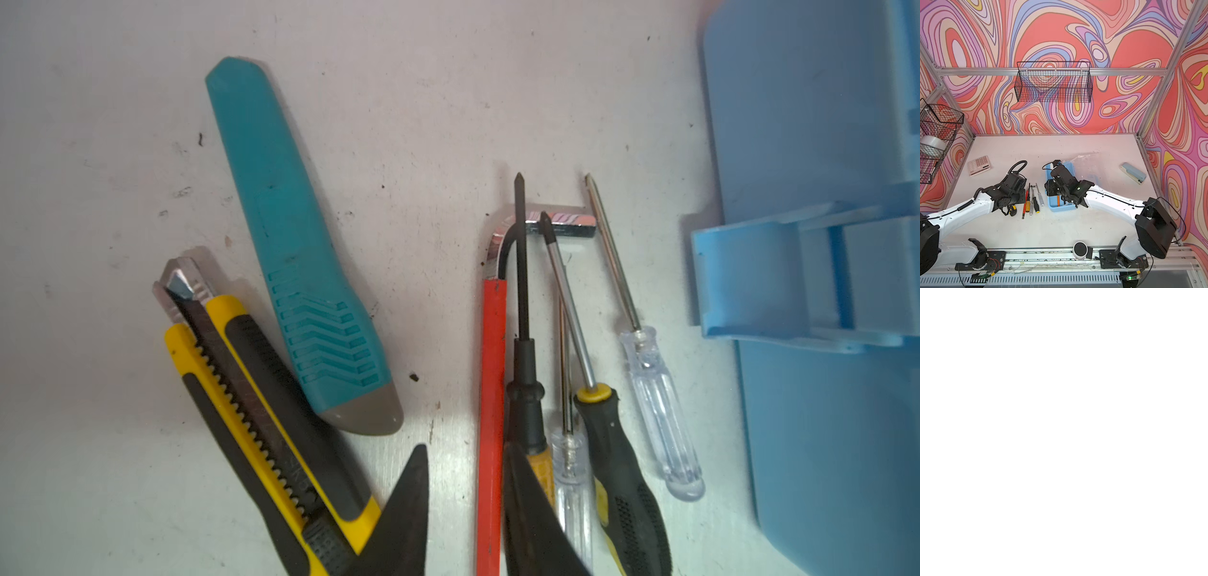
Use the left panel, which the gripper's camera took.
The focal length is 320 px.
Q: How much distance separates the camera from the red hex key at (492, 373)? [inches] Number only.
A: 5.5
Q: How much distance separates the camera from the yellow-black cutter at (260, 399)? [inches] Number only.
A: 5.2
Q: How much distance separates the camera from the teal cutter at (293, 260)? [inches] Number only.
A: 5.1
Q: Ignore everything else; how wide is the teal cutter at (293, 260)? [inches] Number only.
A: 1.1
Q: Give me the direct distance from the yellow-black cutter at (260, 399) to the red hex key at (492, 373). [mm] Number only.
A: 97
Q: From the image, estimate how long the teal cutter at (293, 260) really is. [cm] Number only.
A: 15.7
